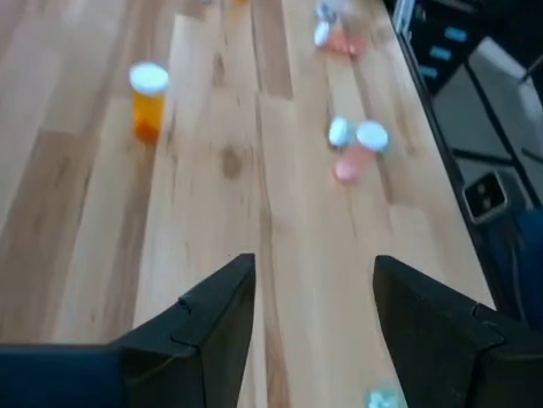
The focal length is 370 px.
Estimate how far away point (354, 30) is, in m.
0.52
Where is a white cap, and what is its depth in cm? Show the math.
Pixel: (148, 74)
Edges: (129, 78), (168, 78)
Span in pixels = 168 - 129 = 39 px
True span ≈ 2.7 cm
Distance = focal length · true span / span in pixels = 370 · 2.7 / 39 = 25.6 cm
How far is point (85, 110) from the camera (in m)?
0.31
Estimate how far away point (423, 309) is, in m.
0.08
